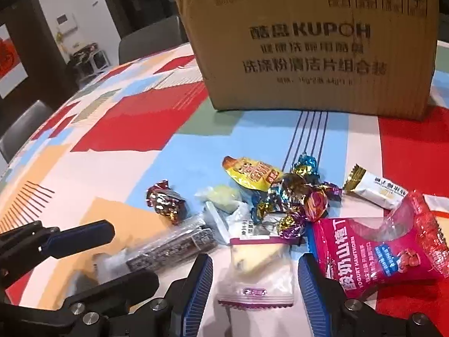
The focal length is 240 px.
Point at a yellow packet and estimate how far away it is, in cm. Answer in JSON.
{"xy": [252, 172], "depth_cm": 16.5}
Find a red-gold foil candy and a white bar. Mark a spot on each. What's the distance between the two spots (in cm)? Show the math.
Red-gold foil candy: pixel (167, 201), depth ≈ 16.9 cm
White bar: pixel (375, 191), depth ≈ 14.2 cm
Difference across the image ≈ 14.4 cm
Depth difference = 16.9 − 14.2 = 2.7 cm
Total distance = √(difference across the image² + depth difference²) = √(14.4² + 2.7²) = 14.7 cm
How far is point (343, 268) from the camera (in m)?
0.110
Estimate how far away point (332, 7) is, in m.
0.134
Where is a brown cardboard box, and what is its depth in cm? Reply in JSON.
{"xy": [309, 37], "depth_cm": 16.4}
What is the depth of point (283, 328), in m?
0.113
